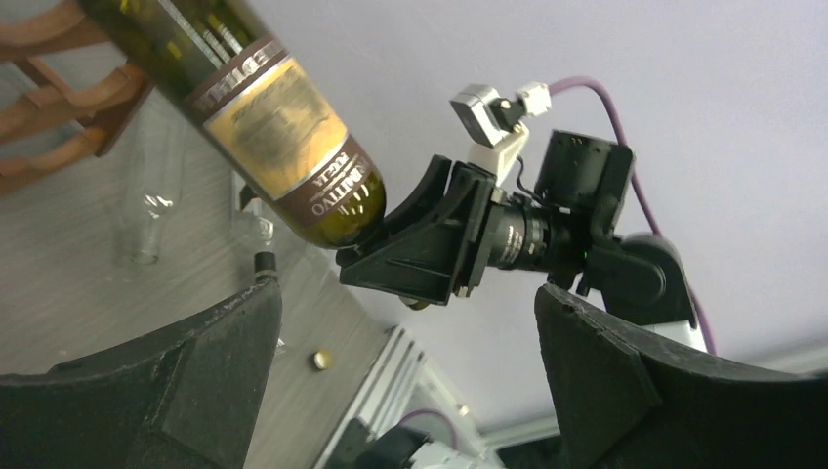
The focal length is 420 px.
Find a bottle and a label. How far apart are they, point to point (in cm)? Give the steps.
Bottle: at (199, 44), depth ≈ 21.4 cm
Label: at (266, 112), depth ≈ 23.2 cm
Difference across the image ≈ 4.1 cm
Depth difference = 23.2 − 21.4 = 1.8 cm
Total distance = √(difference across the image² + depth difference²) = √(4.1² + 1.8²) = 4.5 cm
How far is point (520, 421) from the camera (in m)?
0.818
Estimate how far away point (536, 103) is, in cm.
28.8
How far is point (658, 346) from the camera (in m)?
0.086
